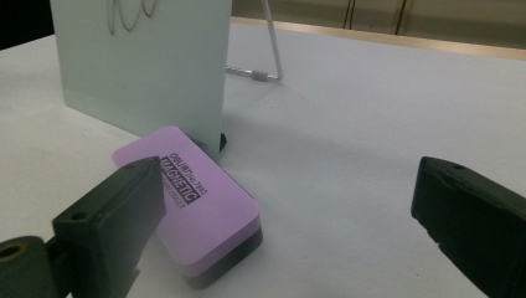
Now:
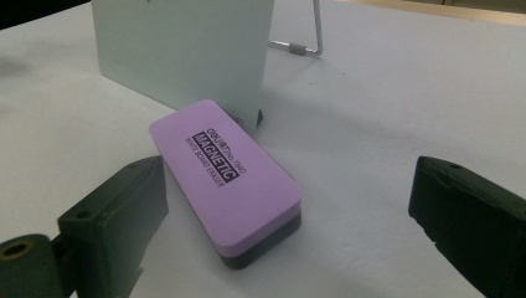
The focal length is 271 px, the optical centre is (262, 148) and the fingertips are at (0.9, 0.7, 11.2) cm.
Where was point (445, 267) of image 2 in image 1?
[394, 270]
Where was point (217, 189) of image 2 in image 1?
[179, 210]
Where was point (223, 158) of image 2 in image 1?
[185, 181]
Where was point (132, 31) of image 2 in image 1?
[96, 62]
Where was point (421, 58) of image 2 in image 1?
[373, 82]
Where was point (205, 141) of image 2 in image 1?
[167, 165]
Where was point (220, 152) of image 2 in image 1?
[182, 175]
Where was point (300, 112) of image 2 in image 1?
[262, 134]
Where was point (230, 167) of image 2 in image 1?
[191, 188]
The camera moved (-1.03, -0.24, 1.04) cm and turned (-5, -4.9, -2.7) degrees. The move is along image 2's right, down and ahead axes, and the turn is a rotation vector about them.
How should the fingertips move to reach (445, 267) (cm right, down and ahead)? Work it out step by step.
In image 1: (394, 270)
Lens distortion: small
Corrected for the turn = (394, 270) rotated by (5, 4.9, 2.7) degrees = (413, 254)
Shift in x = 413 - 445 = -32 px
Pixels from centre = 413 - 262 = 151 px
Depth = (focal length · move right - pixels from centre · move ahead) / shift = (271 · (-1.03) - 151 · 1.04) / (-32) = (-279.13 - 157.04) / (-32) = -436.17 / (-32) = 13.6 cm
Right of the camera = (x - centre x) · depth / focal length = (445 - 262) · 13.6 / 271 = 9.2 cm
Down from the camera = (y - centre y) · depth / focal length = (267 - 148) · 13.6 / 271 = 6.0 cm
Offset = (right, down, depth) - fingertips = (9.2, 6.0, 13.6) - (0.9, 0.7, 11.2) = (8.3, 5.3, 2.4) cm
If I closed now, would that point be between the fingertips? no
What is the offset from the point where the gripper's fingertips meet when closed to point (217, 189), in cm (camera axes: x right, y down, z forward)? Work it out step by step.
In image 1: (179, 210)
Lens distortion: small, but the point shifts too little to triangulate reliably
Depth ≈ 14.0 cm
Right of the camera = (x - centre x) · depth / focal length = (217 - 262) · 14.0 / 271 = -2.3 cm
Down from the camera = (y - centre y) · depth / focal length = (189 - 148) · 14.0 / 271 = 2.1 cm
Offset = (right, down, depth) - fingertips = (-2.3, 2.1, 14.0) - (0.9, 0.7, 11.2) = (-3.2, 1.4, 2.8) cm
If I closed now, would that point be between the fingertips? no
